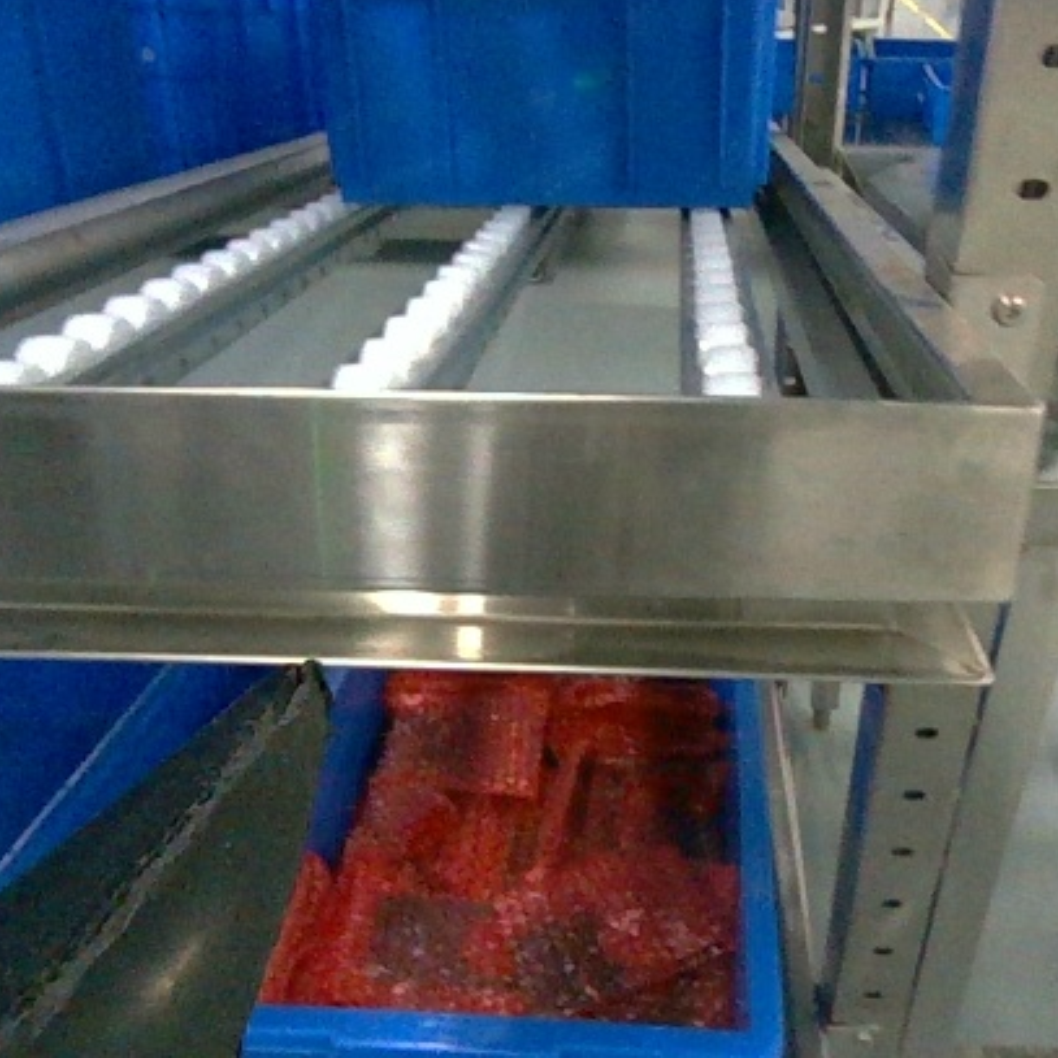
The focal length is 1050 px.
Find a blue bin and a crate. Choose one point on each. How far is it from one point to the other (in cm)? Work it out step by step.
Blue bin: pixel (490, 81), depth ~ 73.8 cm
Crate: pixel (347, 765), depth ~ 84.2 cm
Gap in the image plane ~ 53.2 cm
Depth gap = 84.2 - 73.8 = 10.4 cm
Total distance = sqrt(gap in the image plane**2 + depth gap**2) = sqrt(53.2**2 + 10.4**2) = 54.2 cm
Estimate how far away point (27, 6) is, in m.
0.640
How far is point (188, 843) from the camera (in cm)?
7.3
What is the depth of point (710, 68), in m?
0.721
